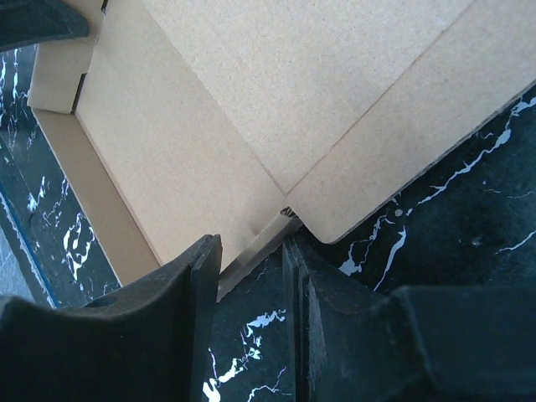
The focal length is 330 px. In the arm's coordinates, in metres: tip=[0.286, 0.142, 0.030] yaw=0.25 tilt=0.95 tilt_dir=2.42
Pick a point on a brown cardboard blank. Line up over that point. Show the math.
Brown cardboard blank: at (131, 257)
Spot straight below the gripper: (250, 241)
Offset right in the image: about -0.106 m
Offset up in the image: about -0.029 m
Image right, in the arm's axes = (cos(yaw), sin(yaw)) = (cos(0.25), sin(0.25)) = (0.969, 0.247)
Image up, in the arm's axes = (-sin(yaw), cos(yaw)) = (-0.247, 0.969)
Move = offset right * image right + offset up * image up = -0.106 * (0.969, 0.247) + (-0.029) * (-0.247, 0.969) = (-0.096, -0.054) m
New position = tip + move = (0.286, 0.142) + (-0.096, -0.054) = (0.190, 0.088) m
Length of the move = sqrt((-0.096)^2 + (-0.054)^2) = 0.110 m
Already lined up (within 0.02 m)? 0.110 >= 0.02, so no
